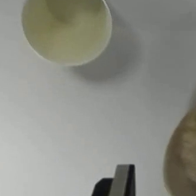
Depth estimate for the point at (16, 134), please. A rough figure will do.
Answer:
Its depth is about 53 cm.
Which of the point at (87, 141) and the point at (43, 24) is at the greater distance from the camera?
Answer:
Farther: the point at (87, 141)
Please report the distance between the lens and the point at (188, 109). A rough figure will do.
Answer:
Estimated at 51 cm.
how far away is the point at (43, 24) from the point at (188, 109)
A rough figure will do.
Answer:
~20 cm
